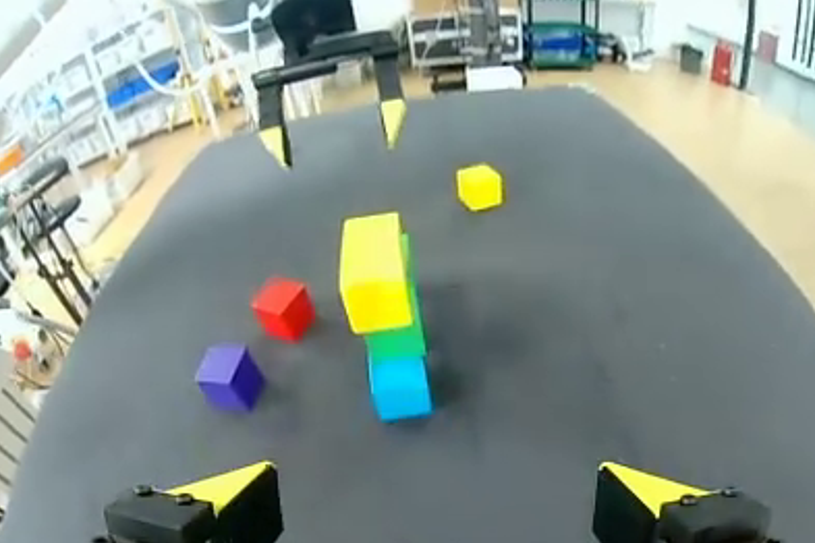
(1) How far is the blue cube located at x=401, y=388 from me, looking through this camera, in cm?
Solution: 23.1 centimeters
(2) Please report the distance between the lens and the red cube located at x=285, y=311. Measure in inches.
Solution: 11.0 inches
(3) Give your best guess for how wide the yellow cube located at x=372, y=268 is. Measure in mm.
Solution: 31 millimeters
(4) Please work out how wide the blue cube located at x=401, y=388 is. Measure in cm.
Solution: 3.0 centimeters
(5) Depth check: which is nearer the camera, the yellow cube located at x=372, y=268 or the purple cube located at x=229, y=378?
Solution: the yellow cube
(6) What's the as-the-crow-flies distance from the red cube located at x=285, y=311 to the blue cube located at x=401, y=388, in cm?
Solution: 10.7 centimeters
